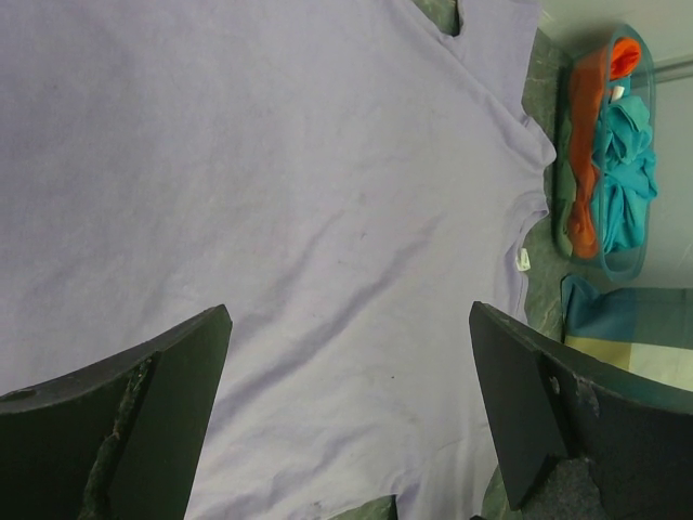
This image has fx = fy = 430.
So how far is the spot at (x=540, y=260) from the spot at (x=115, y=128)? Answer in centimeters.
The distance of the spot at (x=540, y=260) from the spot at (x=115, y=128) is about 56.3 cm.
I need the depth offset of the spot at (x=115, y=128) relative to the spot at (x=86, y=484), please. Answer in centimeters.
Relative to the camera, the spot at (x=115, y=128) is deeper than the spot at (x=86, y=484) by 15.3 cm.
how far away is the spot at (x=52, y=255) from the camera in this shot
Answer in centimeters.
The picture puts the spot at (x=52, y=255) at a depth of 20.8 cm.
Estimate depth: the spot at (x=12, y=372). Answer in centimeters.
The range from the camera to the spot at (x=12, y=372) is 20.0 cm.
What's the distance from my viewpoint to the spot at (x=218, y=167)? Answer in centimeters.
From the lens, the spot at (x=218, y=167) is about 26.5 cm away.
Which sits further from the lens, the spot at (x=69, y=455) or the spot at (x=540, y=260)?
Out of the spot at (x=540, y=260) and the spot at (x=69, y=455), the one further from the camera is the spot at (x=540, y=260).
